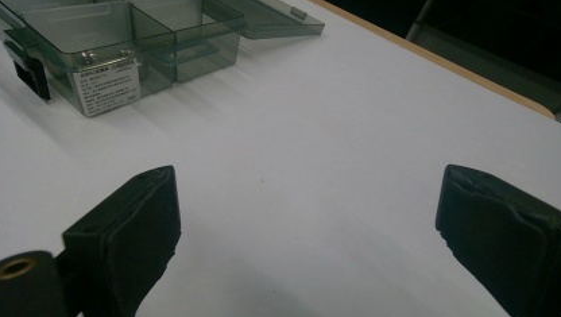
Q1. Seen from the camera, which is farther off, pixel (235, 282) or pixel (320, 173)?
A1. pixel (320, 173)

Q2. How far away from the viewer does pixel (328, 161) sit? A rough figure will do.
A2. ~193 millimetres

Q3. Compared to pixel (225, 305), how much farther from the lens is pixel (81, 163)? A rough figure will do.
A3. ~30 millimetres

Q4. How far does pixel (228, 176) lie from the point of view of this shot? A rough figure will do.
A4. ~165 millimetres

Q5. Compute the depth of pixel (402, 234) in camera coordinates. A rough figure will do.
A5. ~165 millimetres

